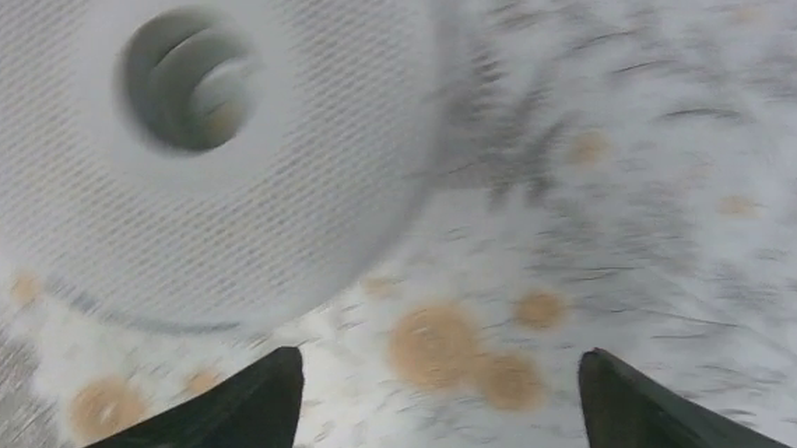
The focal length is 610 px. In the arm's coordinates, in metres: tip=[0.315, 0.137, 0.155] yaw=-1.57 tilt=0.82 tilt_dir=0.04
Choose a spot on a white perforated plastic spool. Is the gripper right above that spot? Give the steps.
White perforated plastic spool: at (209, 234)
Where the gripper would land: (455, 306)
Gap right in the picture ≈ -0.094 m
Gap up in the picture ≈ 0.034 m
Picture right, in the arm's axes = (cos(yaw), sin(yaw)) = (cos(-1.57), sin(-1.57)) = (0.001, -1.000)
Picture up, in the arm's axes = (-sin(yaw), cos(yaw)) = (1.000, 0.001)
Move = gap right * picture right + gap up * picture up = -0.094 * (0.001, -1.000) + 0.034 * (1.000, 0.001) = (0.034, 0.094) m
Goal = tip + move = (0.315, 0.137) + (0.034, 0.094) = (0.349, 0.231) m
Length of the move = sqrt(0.034^2 + 0.094^2) = 0.100 m
Lined up (within 0.02 m)? 0.100 >= 0.02, so no
